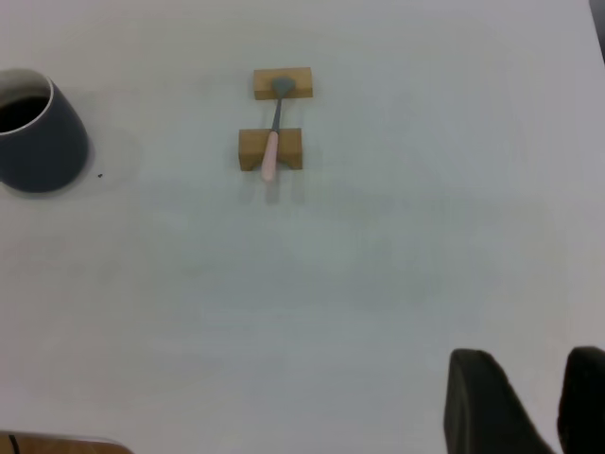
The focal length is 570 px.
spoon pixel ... <272, 143>
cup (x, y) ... <39, 136>
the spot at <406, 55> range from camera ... 62.2cm
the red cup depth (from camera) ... No red cup in this image
